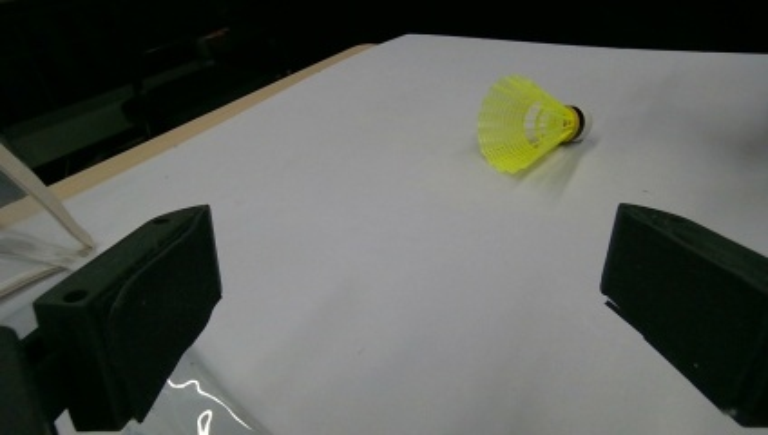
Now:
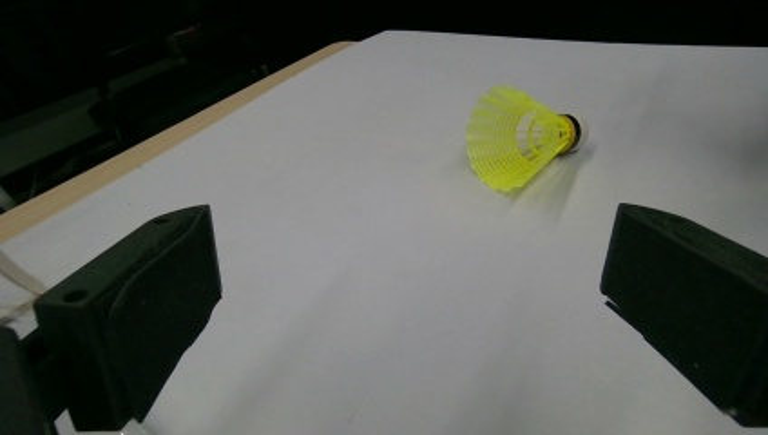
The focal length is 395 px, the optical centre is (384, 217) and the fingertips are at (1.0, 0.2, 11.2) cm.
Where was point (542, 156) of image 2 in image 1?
[547, 143]
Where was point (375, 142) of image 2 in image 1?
[391, 130]
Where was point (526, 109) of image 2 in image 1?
[533, 99]
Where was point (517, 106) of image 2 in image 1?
[525, 95]
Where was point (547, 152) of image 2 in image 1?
[551, 139]
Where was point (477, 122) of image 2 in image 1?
[487, 110]
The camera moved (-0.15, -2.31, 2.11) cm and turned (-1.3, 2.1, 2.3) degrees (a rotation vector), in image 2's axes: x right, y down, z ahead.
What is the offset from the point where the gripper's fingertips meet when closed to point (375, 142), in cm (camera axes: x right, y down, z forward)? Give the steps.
In image 1: (391, 130)
Lens distortion: small
With the camera's turn undone = (391, 130) rotated by (1.3, -2.1, -2.3) degrees = (373, 121)
Disparity in y = 121 - 142 = -21 px
Pixels from centre = 121 - 217 = -96 px
Depth = (focal length * move down - pixels from centre * move ahead) / disparity = (395 * (-2.31) - (-96) * 2.11) / (-21) = (-912.45 - (-202.56)) / (-21) = -709.89 / (-21) = 33.8 cm
Right of the camera = (x - centre x) * depth / focal length = (375 - 384) * 33.8 / 395 = -0.8 cm
Down from the camera = (y - centre y) * depth / focal length = (142 - 217) * 33.8 / 395 = -6.4 cm
Offset = (right, down, depth) - fingertips = (-0.8, -6.4, 33.8) - (1.0, 0.2, 11.2) = (-1.8, -6.6, 22.6) cm
Between the fingers? no
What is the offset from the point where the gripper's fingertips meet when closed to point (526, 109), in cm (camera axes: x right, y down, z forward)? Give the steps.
In image 1: (533, 99)
Lens distortion: small
With the camera's turn undone = (533, 99) rotated by (1.3, -2.1, -2.3) degrees = (513, 85)
Disparity in y = 85 - 109 = -24 px
Pixels from centre = 85 - 217 = -132 px
Depth = (focal length * move down - pixels from centre * move ahead) / disparity = (395 * (-2.31) - (-132) * 2.11) / (-24) = (-912.45 - (-278.52)) / (-24) = -633.93 / (-24) = 26.4 cm
Right of the camera = (x - centre x) * depth / focal length = (526 - 384) * 26.4 / 395 = 9.5 cm
Down from the camera = (y - centre y) * depth / focal length = (109 - 217) * 26.4 / 395 = -7.2 cm
Offset = (right, down, depth) - fingertips = (9.5, -7.2, 26.4) - (1.0, 0.2, 11.2) = (8.5, -7.4, 15.2) cm
Between the fingers? no
